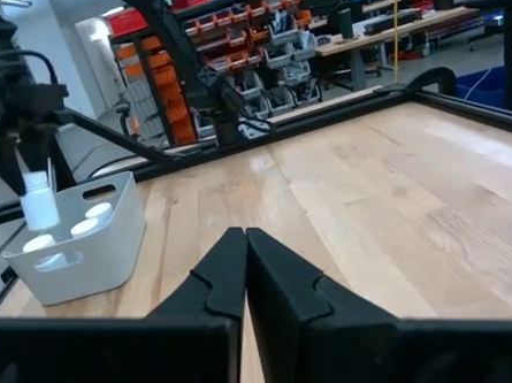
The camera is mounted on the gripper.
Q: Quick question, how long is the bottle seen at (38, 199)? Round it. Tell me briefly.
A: close to 7 centimetres
